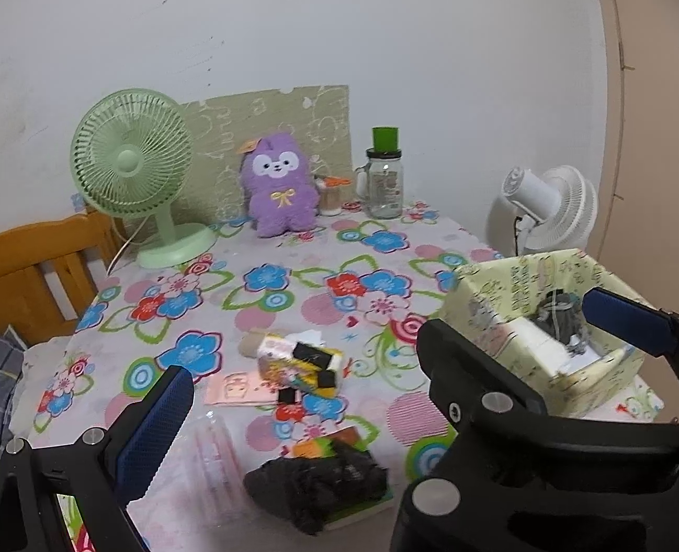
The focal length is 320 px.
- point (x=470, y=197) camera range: 0.858 metres
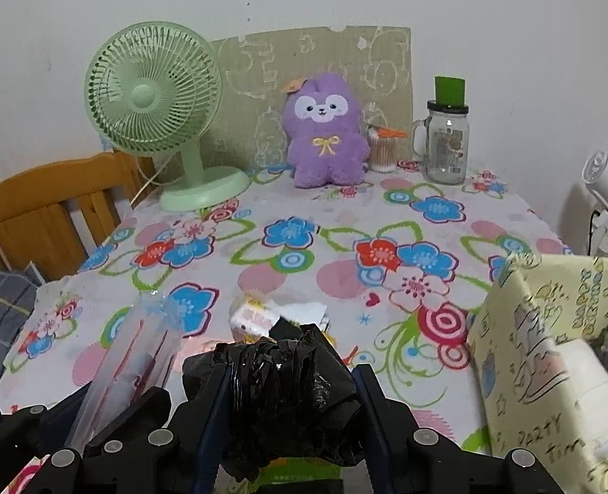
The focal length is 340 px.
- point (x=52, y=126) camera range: 0.615 metres
